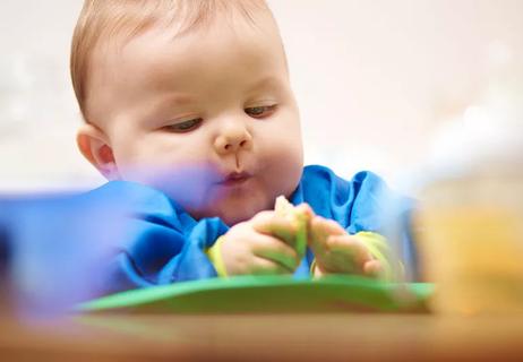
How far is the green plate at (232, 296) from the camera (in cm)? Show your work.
Edges: (82, 303), (428, 303)
Physical size ≈ 13.9 cm
Size in the image = 428 − 82 = 346 px
Focal length ≈ 1920 px
Distance = focal length × physical size ÷ size in the image = 1920 × 13.9 ÷ 346 = 77.1 cm
